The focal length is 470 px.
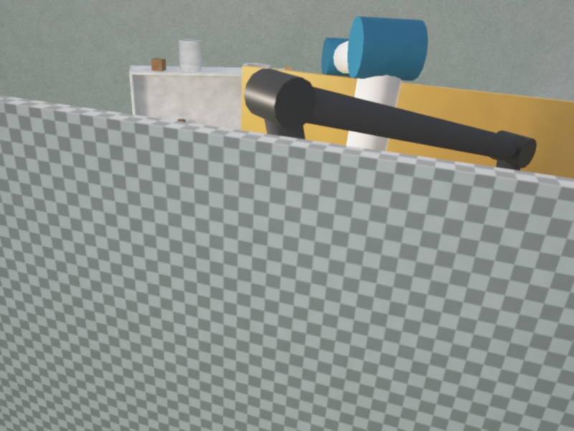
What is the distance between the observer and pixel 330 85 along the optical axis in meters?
1.328

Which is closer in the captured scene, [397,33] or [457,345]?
[457,345]

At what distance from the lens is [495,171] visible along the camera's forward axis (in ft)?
0.965

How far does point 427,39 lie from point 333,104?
32.1cm

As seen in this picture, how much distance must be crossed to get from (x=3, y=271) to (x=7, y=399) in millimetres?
187

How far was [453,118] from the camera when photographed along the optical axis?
1.264 m

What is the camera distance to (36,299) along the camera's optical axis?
18.10 inches

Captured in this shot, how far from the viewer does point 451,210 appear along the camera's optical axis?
0.987 feet

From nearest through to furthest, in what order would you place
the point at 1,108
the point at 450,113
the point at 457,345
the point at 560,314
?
the point at 560,314
the point at 457,345
the point at 1,108
the point at 450,113

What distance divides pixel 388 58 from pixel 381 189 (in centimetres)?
59.6

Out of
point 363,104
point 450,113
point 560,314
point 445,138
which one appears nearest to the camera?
point 560,314

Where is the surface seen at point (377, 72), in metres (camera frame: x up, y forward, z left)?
(0.258, 0.855, -0.163)

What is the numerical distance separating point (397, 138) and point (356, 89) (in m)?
0.214

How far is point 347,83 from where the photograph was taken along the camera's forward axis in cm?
131.1

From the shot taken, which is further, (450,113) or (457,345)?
(450,113)

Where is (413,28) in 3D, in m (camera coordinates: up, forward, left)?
(0.329, 0.832, -0.223)

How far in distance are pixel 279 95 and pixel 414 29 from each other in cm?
40.7

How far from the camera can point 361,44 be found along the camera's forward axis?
829mm

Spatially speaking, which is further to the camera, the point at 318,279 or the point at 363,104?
the point at 363,104

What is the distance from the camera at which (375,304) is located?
1.132ft

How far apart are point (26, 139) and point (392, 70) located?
647mm

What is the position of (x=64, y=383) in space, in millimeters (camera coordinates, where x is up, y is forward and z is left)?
(-178, 500, 235)

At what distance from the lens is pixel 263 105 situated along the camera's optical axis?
574mm
